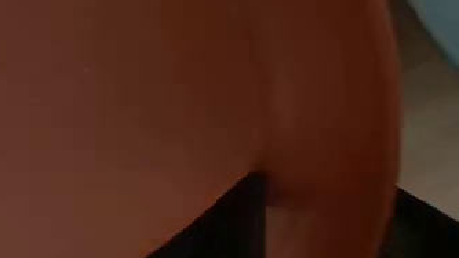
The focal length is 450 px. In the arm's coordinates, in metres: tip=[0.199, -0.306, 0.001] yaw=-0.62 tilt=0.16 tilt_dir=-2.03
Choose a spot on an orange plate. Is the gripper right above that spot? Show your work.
Orange plate: at (80, 58)
Where the gripper would land: (315, 193)
Offset right in the picture ≈ -0.057 m
Offset up in the picture ≈ 0.030 m
Picture right, in the arm's axes = (cos(yaw), sin(yaw)) = (cos(-0.62), sin(-0.62)) = (0.814, -0.581)
Picture up, in the arm's axes = (-sin(yaw), cos(yaw)) = (0.581, 0.814)
Move = offset right * picture right + offset up * picture up = -0.057 * (0.814, -0.581) + 0.030 * (0.581, 0.814) = (-0.029, 0.058) m
Target = tip + move = (0.199, -0.306) + (-0.029, 0.058) = (0.170, -0.248) m
Distance to move = sqrt((-0.029)^2 + 0.058^2) = 0.065 m
Lined up (within 0.02 m)? 0.065 >= 0.02, so no
